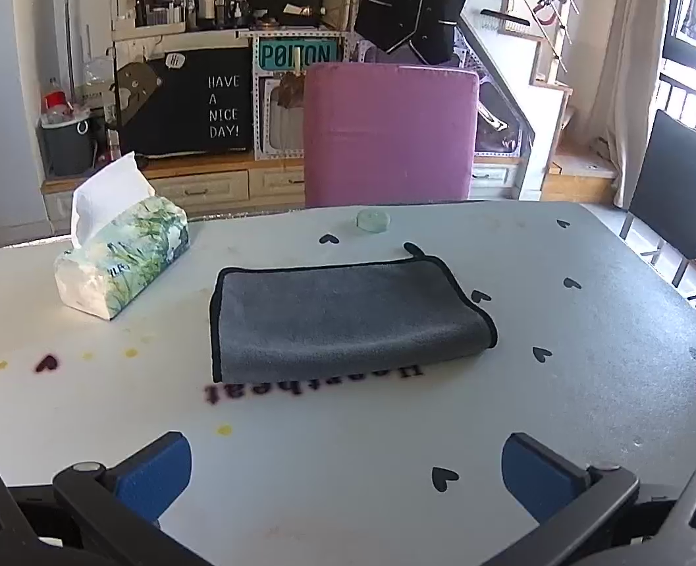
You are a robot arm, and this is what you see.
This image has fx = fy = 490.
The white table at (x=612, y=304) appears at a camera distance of 62.4 centimetres.
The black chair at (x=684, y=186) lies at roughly 151.8 centimetres from the camera.
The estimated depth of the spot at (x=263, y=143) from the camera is 213.5 centimetres.
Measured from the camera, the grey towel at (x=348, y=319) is 53.8 centimetres away.
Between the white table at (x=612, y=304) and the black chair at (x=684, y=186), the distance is 133.2 centimetres.
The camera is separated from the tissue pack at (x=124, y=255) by 52.4 centimetres.
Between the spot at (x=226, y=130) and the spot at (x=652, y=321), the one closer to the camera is the spot at (x=652, y=321).
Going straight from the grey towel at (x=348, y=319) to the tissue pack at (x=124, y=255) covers 26.7 centimetres.
